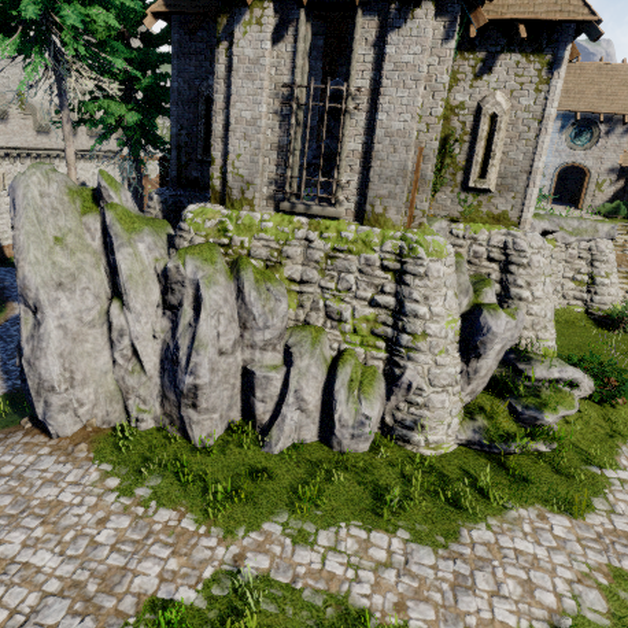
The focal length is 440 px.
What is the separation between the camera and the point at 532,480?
35.4 ft

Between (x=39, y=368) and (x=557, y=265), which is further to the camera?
(x=557, y=265)

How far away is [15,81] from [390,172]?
47.5m

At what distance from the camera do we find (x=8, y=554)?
8032mm

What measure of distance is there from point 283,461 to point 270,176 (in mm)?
7179

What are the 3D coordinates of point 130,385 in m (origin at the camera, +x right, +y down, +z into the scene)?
(-4.64, 1.77, 11.12)

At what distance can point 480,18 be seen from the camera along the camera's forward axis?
10224 mm

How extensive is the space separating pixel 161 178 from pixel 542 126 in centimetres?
1617

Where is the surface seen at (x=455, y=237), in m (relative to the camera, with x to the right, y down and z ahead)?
(4.36, -2.41, 13.62)

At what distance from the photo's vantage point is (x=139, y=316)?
11.0 meters

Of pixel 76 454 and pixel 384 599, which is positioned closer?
pixel 384 599

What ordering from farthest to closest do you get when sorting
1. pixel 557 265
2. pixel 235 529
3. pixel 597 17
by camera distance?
pixel 557 265, pixel 597 17, pixel 235 529

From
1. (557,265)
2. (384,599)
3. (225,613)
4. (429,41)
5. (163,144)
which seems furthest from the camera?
(557,265)

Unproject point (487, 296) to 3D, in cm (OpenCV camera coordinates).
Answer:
(458, -52, 1190)

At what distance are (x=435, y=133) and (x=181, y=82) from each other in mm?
9051

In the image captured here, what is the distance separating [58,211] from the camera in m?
11.3

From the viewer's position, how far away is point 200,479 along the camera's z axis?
969 centimetres

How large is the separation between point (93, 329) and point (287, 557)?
7.15m

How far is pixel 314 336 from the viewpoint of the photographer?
37.6ft

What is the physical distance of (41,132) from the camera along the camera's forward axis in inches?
1282

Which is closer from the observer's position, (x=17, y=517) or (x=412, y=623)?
(x=412, y=623)

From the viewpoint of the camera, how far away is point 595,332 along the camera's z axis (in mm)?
18406

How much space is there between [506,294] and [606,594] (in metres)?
7.40
